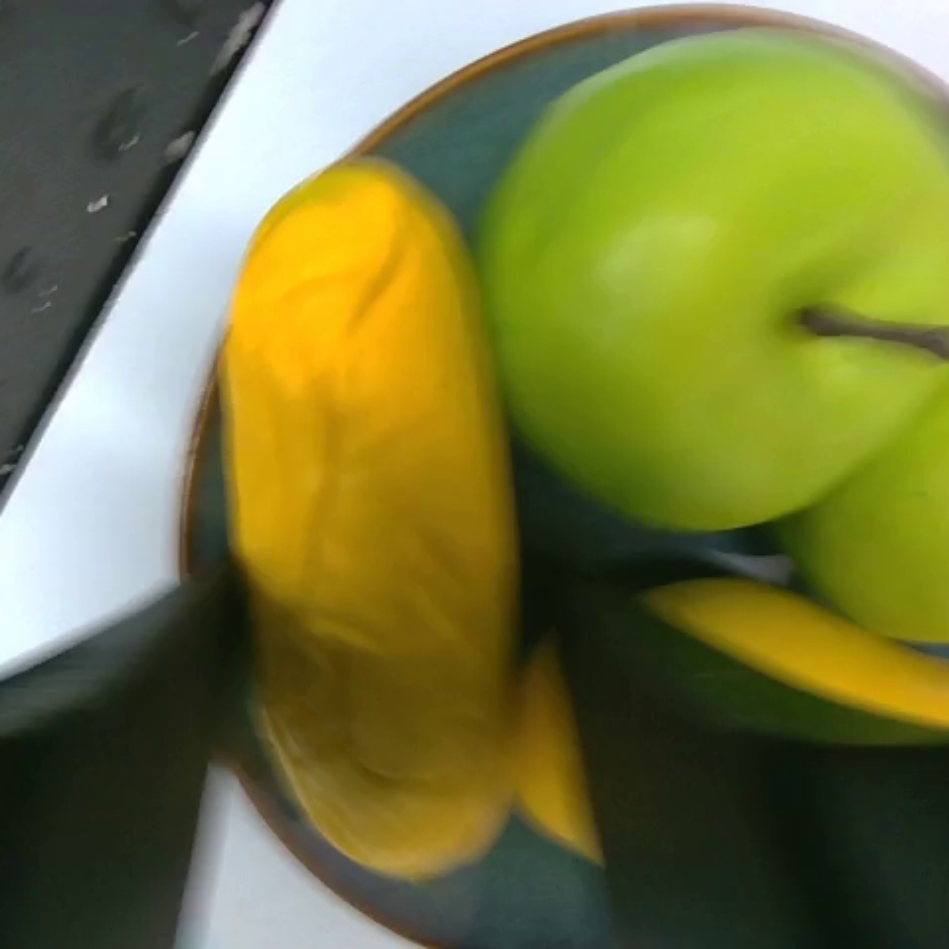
**Question:** Compared to the yellow fruit seen at column 372, row 497, is the green apple seen at column 687, row 277 more to the left or to the right in this photo?
**Answer:** right

**Question:** What direction should the gripper shift laterally to get farther from the green pear seen at column 924, row 536?
**Answer:** left

**Question:** Moving the yellow fruit seen at column 372, row 497 toward the green apple seen at column 687, row 277: up or down, as seen in the picture?
**Answer:** up

**Question:** As seen in the frame, should the green apple seen at column 687, row 277 be carried up or down to reach the green pear seen at column 924, row 536?
**Answer:** down

